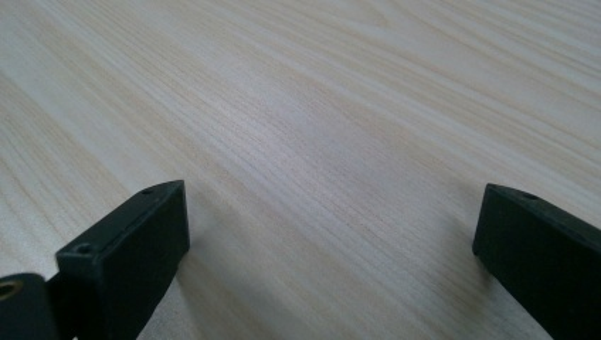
Depth of point column 452, row 207 from the viewer?
[A] 0.177 m
[B] 0.104 m
B
What is the distance between the camera and point column 172, row 61?
[A] 0.459 m
[B] 0.250 m
[C] 0.843 m
[D] 0.136 m
D
Quick check: how far is point column 107, row 115 from point column 478, row 250?
[A] 0.143 m
[B] 0.297 m
A
Please report the distance between the lens and point column 107, row 115.
[A] 0.234 m
[B] 0.064 m
[C] 0.123 m
C
